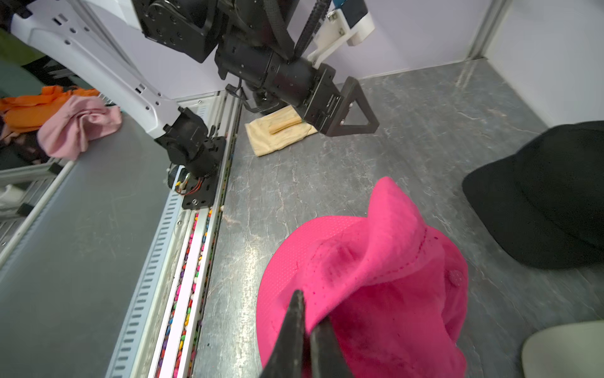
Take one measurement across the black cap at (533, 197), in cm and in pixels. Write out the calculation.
Real span ~ 19.3 cm
Edges: (533, 140), (533, 266)
Apparent span = 266 - 140 = 126 px
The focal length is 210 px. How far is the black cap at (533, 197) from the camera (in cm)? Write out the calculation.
Depth = focal length * real span / apparent span = 210 * 19.3 / 126 = 32.2 cm
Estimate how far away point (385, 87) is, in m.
0.595
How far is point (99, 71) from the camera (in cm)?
31.0
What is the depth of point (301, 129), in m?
0.545
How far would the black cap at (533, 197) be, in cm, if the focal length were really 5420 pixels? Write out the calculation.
Depth = focal length * real span / apparent span = 5420 * 19.3 / 126 = 830.2 cm
